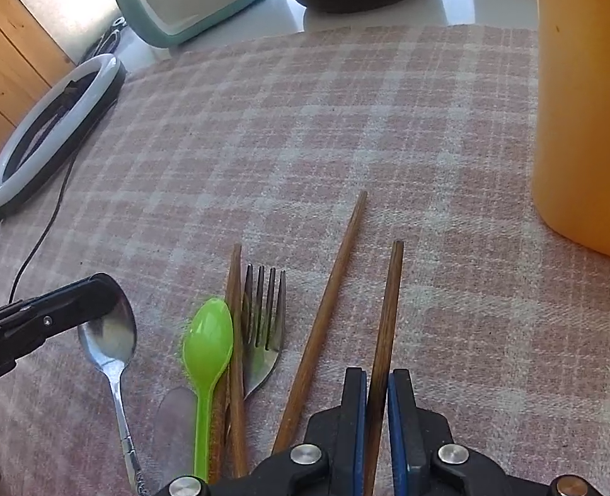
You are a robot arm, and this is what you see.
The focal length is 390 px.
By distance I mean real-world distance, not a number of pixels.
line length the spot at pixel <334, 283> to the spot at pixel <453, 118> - 12.1 cm
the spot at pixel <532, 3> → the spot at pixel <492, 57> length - 11.4 cm
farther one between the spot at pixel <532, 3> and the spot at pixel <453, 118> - the spot at pixel <532, 3>
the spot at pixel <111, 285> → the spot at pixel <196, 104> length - 18.9 cm
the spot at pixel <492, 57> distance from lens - 22.3 cm
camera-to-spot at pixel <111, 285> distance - 18.4 cm
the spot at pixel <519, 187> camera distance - 17.2 cm
